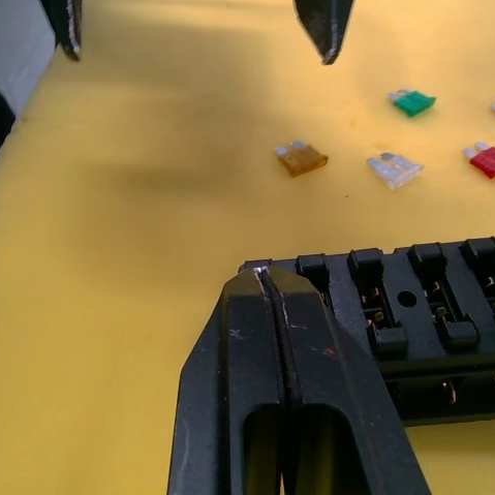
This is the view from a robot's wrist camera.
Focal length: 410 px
Query: I'm curious how wide the blue blade fuse at column 390, row 166 is. Answer in mm. Roughly is fine. Don't use digits.
Result: eighteen millimetres
Query: Give me the depth of the small amber fuse at column 299, row 156. Answer in mm. Roughly is fine. Don't use digits.
Result: one hundred eighty millimetres
Query: Say the depth of the blue blade fuse at column 390, row 166. Answer in mm. Roughly is fine. Don't use digits.
Result: one hundred eighty-two millimetres
Query: Based on this photo, what's the distance between the small amber fuse at column 299, row 156 and the blue blade fuse at column 390, row 166? Answer in mm. Roughly is fine. Don't use digits.
Result: forty-two millimetres
